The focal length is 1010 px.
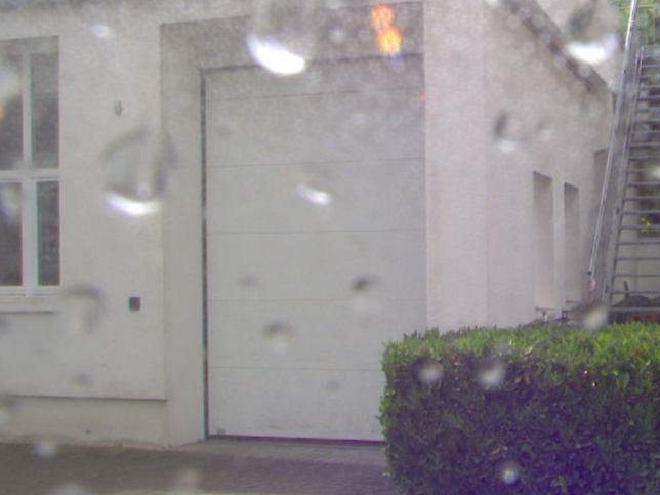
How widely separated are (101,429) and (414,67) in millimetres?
4229

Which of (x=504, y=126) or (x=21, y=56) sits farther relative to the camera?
(x=21, y=56)

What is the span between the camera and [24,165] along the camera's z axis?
1160 cm

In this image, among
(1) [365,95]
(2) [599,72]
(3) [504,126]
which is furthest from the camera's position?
(2) [599,72]

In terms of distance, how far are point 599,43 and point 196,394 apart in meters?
6.36

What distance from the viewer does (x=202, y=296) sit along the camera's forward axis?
9737 millimetres

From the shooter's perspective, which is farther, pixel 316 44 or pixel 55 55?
pixel 55 55

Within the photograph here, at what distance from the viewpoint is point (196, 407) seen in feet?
31.6

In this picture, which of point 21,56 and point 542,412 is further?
point 21,56

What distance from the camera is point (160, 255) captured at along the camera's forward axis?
30.1ft

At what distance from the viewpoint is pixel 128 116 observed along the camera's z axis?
368 inches

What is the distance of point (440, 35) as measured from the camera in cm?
817

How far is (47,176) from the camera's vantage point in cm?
1020

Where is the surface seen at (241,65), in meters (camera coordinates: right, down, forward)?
(-0.79, -1.64, 9.61)

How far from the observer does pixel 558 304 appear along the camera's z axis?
35.2 feet

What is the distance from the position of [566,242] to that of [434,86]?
3.80 m

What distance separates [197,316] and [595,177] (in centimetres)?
626

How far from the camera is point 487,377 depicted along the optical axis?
5945 mm

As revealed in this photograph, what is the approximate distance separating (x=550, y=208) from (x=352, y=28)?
10.0ft

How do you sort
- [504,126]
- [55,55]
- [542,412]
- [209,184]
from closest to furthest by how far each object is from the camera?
[542,412], [504,126], [209,184], [55,55]

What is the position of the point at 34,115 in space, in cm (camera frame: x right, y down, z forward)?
(-280, -123, 1023)

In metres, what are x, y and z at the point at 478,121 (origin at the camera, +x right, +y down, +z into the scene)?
(1.21, -0.98, 8.03)

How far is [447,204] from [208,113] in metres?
2.79
